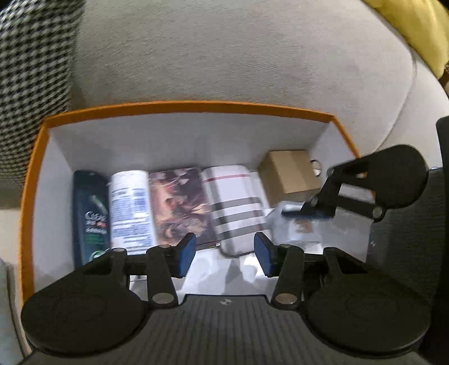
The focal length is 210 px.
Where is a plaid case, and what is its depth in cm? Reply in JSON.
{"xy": [236, 204], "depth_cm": 22.0}
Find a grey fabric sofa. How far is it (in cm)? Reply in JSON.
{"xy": [225, 61], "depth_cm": 18.1}
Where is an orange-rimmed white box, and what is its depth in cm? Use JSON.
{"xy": [185, 105], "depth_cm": 15.2}
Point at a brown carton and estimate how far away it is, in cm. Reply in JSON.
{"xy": [289, 175], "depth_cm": 23.2}
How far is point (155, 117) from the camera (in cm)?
15.3
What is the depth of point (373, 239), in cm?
9.8
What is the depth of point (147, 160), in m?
0.20
